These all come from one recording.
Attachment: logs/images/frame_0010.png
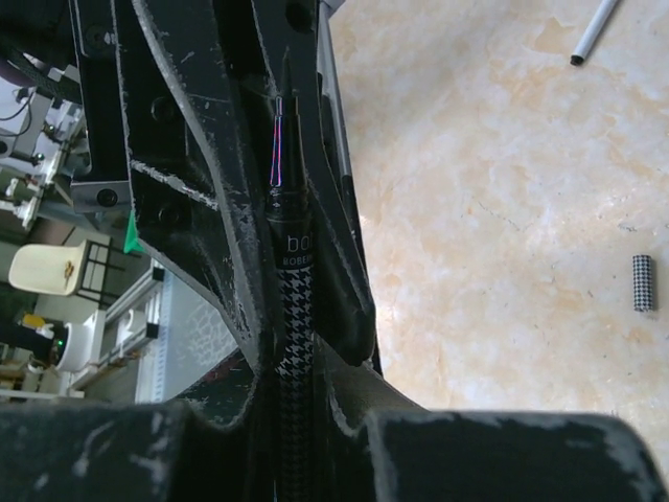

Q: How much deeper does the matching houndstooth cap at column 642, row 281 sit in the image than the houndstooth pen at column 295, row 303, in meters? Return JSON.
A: {"value_m": 0.205}
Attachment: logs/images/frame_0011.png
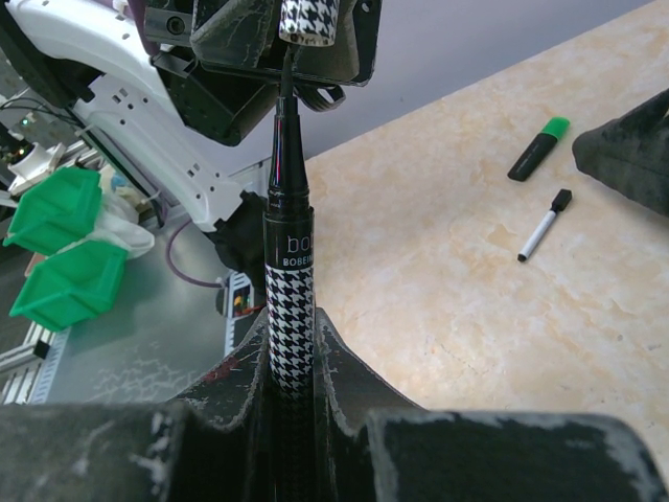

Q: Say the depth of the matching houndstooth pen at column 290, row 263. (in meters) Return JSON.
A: {"value_m": 0.091}
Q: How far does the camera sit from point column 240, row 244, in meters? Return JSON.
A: {"value_m": 0.540}
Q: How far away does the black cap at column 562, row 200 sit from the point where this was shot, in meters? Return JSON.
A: {"value_m": 0.526}
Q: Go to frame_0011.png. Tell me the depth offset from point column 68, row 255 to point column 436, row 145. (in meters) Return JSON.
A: {"value_m": -0.108}
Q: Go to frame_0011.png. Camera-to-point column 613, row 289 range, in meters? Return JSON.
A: {"value_m": 0.452}
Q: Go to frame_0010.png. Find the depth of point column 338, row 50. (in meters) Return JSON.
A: {"value_m": 0.660}
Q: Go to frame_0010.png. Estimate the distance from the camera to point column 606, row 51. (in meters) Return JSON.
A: {"value_m": 0.358}
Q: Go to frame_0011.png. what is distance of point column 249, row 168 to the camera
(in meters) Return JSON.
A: {"value_m": 0.874}
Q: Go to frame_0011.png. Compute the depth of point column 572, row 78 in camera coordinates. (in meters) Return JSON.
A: {"value_m": 0.664}
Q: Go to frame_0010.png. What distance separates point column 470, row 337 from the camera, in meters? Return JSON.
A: {"value_m": 0.375}
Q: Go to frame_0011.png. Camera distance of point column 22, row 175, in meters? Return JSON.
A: {"value_m": 1.241}
